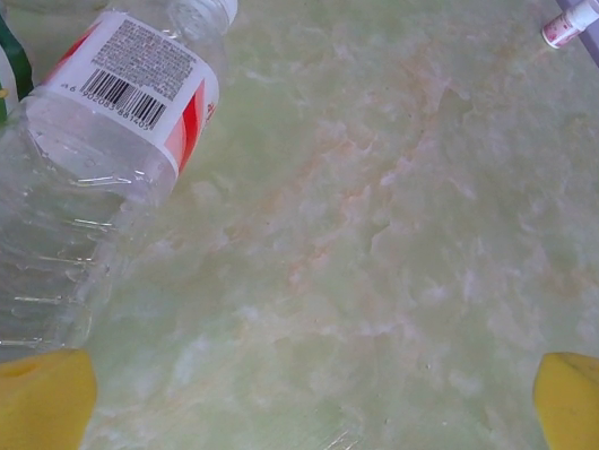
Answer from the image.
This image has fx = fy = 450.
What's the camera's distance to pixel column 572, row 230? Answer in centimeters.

37.4 cm or so.

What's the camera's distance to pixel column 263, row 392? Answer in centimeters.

21.5 cm or so.

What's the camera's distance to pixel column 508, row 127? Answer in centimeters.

38.1 cm or so.

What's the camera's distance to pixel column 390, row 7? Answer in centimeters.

36.2 cm or so.

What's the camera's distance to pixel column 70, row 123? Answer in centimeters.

15.4 cm or so.

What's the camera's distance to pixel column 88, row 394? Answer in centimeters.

10.1 cm or so.

